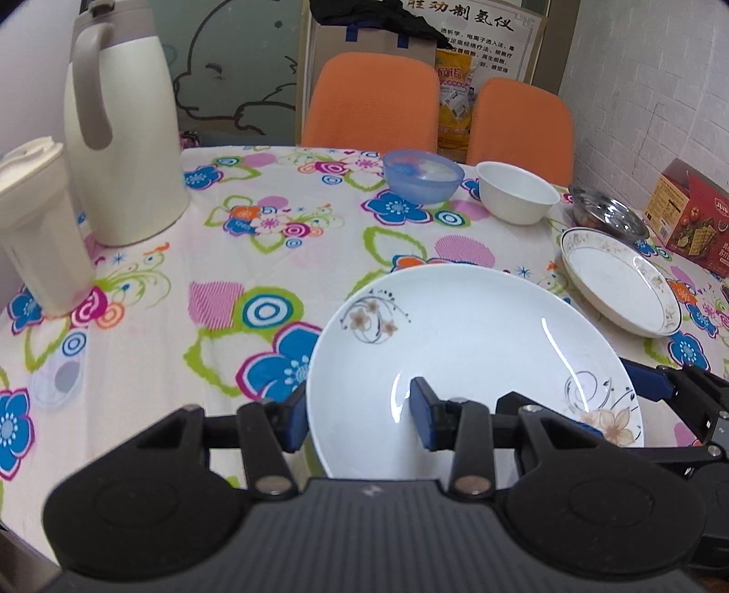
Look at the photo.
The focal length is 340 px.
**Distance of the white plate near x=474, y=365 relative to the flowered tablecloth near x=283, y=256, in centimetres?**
19.7 centimetres

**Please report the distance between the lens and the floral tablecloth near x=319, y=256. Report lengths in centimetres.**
30.2 centimetres

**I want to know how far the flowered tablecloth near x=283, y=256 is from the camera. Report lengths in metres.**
0.296 metres

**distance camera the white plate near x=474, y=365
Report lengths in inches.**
7.0 inches

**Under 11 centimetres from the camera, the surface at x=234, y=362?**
no

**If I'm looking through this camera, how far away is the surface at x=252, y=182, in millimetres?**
395 millimetres

